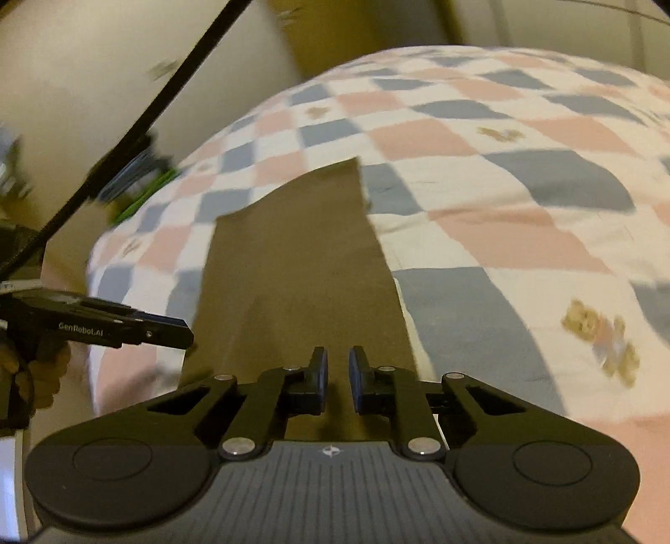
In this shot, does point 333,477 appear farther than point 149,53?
No

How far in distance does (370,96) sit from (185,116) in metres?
1.515

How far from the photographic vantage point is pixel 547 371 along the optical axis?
0.167 meters

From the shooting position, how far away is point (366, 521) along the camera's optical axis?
0.036 meters

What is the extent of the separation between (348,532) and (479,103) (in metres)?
0.657

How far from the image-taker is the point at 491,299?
0.221 metres

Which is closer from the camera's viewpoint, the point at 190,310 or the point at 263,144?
the point at 190,310

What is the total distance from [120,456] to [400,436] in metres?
0.059

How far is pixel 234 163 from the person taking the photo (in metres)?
0.734

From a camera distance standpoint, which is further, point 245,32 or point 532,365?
point 245,32

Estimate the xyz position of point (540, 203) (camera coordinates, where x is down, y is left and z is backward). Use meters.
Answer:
(-0.091, -0.236, -0.288)

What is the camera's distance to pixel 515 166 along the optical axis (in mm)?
333

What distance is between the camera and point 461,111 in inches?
18.90

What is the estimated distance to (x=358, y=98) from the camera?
68.0cm

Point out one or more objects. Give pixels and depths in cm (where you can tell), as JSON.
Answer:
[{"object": "black cable", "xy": [168, 92]}, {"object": "cloth", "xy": [293, 260], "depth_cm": 29.3}]

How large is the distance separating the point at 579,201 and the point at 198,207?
2.160 feet

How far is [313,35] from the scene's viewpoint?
5.637ft

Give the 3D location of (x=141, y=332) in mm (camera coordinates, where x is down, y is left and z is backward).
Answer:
(37, 146, -207)
